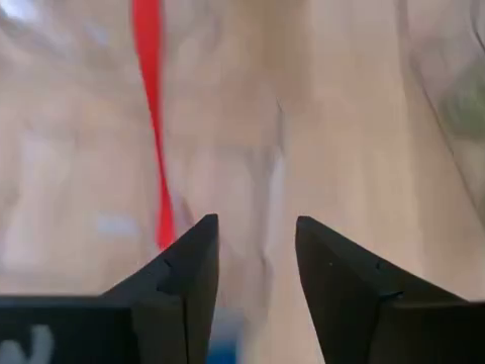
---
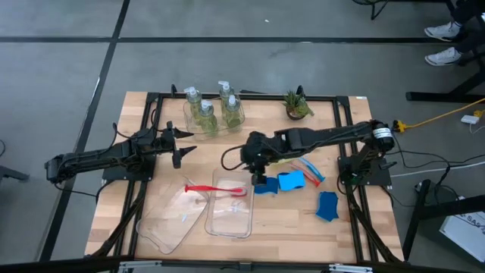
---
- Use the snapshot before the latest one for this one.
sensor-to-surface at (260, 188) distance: 30.7 centimeters
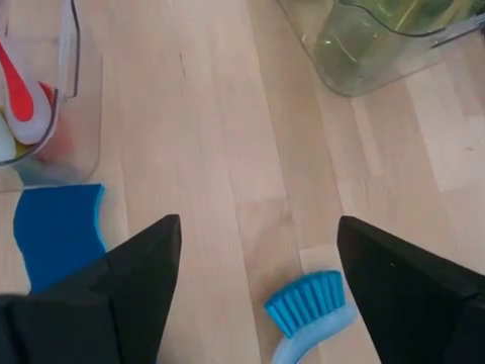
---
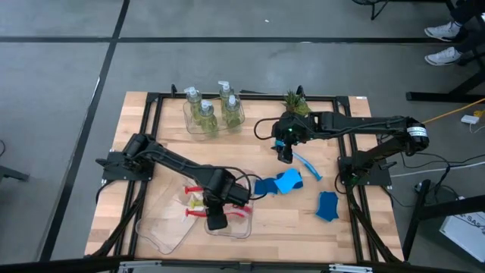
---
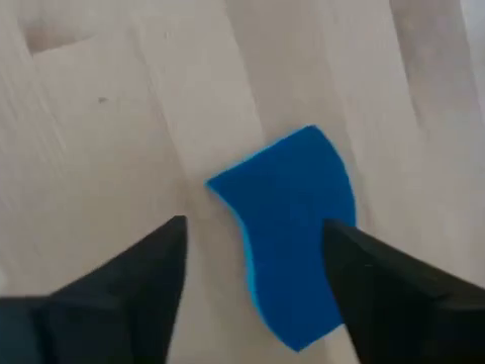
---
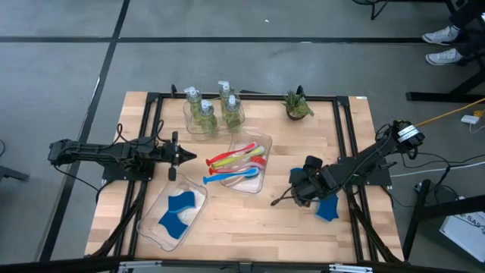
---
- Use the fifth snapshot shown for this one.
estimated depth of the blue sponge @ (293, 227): 17.5 centimeters
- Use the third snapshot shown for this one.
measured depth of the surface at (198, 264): 27.3 centimeters
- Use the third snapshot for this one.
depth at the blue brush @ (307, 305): 25.2 centimeters
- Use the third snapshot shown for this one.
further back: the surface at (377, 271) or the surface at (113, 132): the surface at (113, 132)
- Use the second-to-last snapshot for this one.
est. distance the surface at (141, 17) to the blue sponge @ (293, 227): 13.0 centimeters
